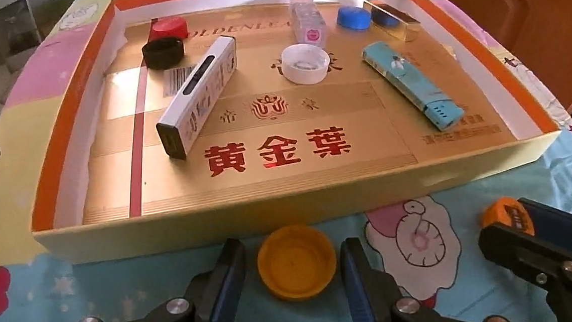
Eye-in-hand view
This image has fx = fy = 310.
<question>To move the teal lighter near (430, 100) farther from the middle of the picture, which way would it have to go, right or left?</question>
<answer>right</answer>
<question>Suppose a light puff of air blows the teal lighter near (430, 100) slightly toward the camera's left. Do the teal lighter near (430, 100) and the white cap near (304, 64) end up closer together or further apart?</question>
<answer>closer together</answer>
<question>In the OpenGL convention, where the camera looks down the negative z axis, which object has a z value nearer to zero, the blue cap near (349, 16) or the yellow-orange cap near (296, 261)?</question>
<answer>the yellow-orange cap</answer>
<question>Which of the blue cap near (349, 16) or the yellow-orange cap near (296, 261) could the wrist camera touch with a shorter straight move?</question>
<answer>the yellow-orange cap</answer>
